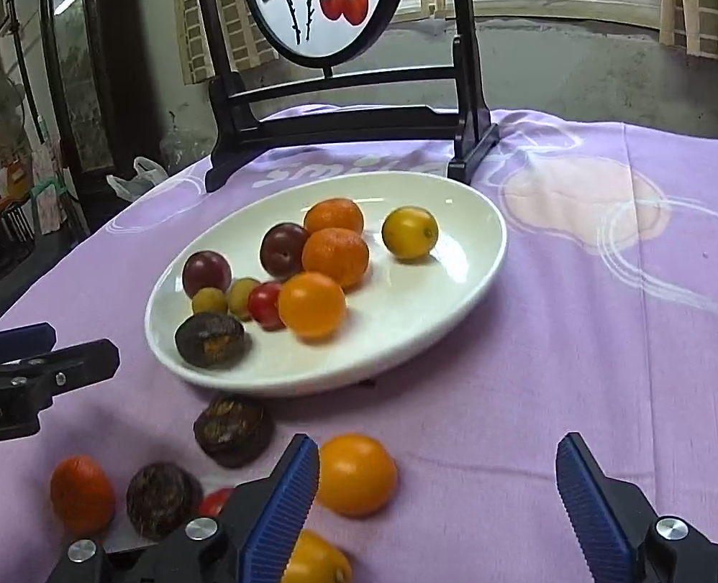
The depth of the spot at 438,104 is 107.1 centimetres.
The estimated depth of the spot at 394,101 from the camera is 112.0 centimetres.
Between the spot at 160,128 and the spot at 250,75, the one more in the foreground is the spot at 250,75.
The spot at 216,372 appears at a camera distance of 25.5 centimetres.
The segment joining the spot at 394,101 and the spot at 250,75 has a length of 50.0 centimetres.
Looking through the camera, the spot at 654,564 is about 5.6 centimetres away.
The segment joining the spot at 216,372 and the spot at 160,128 has a length of 162.5 centimetres.
Straight-line distance, the spot at 438,104 to the spot at 573,308: 96.7 centimetres.
